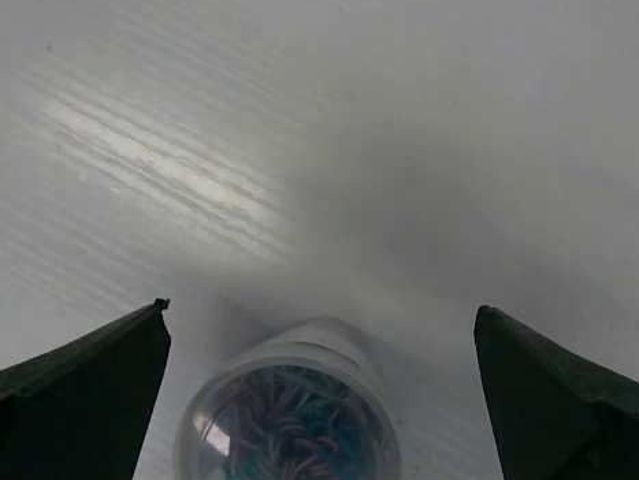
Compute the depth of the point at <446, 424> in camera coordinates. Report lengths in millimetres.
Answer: Approximately 186mm.
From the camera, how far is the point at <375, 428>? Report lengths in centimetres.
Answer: Approximately 13.5cm.
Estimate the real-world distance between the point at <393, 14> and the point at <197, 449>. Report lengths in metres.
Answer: Approximately 0.146m.
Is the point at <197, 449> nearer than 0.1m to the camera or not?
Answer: No.
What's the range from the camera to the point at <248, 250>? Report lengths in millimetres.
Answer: Approximately 181mm.
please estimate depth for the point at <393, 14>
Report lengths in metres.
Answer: Approximately 0.179m.
